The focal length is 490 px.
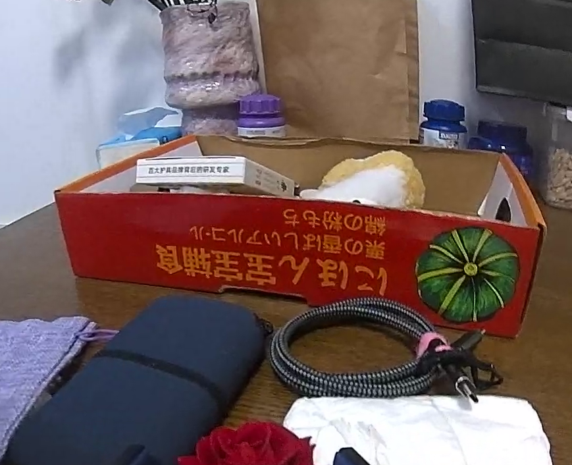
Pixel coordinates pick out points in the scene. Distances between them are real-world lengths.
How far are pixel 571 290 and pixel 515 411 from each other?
0.612ft

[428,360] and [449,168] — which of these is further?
[449,168]

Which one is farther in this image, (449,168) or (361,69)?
(361,69)

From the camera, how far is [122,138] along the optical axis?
26.83 inches

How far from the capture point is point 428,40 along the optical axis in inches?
24.59

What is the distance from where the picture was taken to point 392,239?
0.877ft

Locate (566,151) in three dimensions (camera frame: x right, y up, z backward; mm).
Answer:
(329, 112, -508)

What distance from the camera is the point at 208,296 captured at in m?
0.322

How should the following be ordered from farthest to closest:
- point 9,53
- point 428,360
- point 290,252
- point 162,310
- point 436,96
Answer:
point 9,53, point 436,96, point 290,252, point 162,310, point 428,360

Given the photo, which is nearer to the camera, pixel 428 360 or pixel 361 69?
pixel 428 360

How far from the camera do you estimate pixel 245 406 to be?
0.215 meters

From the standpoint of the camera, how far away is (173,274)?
1.072ft

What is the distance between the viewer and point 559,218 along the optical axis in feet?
1.631

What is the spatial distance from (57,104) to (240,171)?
2.290 ft

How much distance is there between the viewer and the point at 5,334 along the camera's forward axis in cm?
26.2

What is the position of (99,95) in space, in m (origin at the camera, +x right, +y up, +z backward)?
(-0.335, 0.269, -0.844)

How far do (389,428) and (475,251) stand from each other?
0.117 m

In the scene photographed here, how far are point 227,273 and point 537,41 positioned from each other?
44.0 centimetres

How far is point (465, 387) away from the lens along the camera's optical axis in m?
0.197

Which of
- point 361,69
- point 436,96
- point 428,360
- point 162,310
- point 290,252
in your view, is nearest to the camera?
point 428,360

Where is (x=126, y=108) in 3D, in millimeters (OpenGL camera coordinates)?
(-279, 234, -835)

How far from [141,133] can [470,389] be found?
0.605 metres

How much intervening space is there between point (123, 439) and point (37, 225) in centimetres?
41.7
